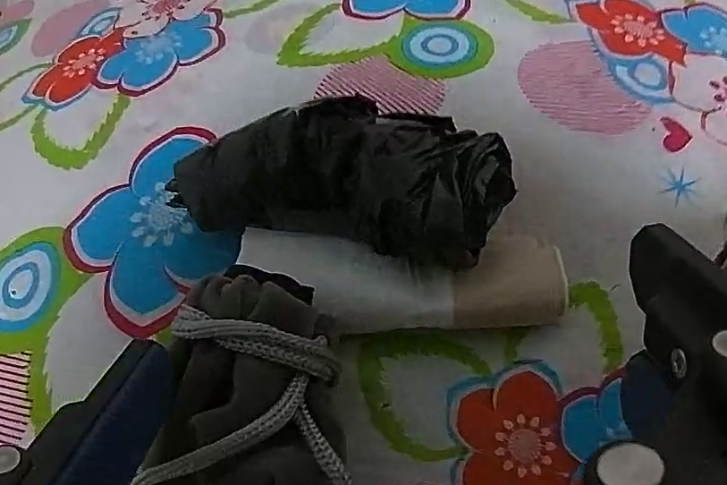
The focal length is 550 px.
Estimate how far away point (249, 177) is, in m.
0.151
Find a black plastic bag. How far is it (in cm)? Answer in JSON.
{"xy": [415, 187], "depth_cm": 14.1}
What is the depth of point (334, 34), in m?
0.259
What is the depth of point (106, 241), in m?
0.181
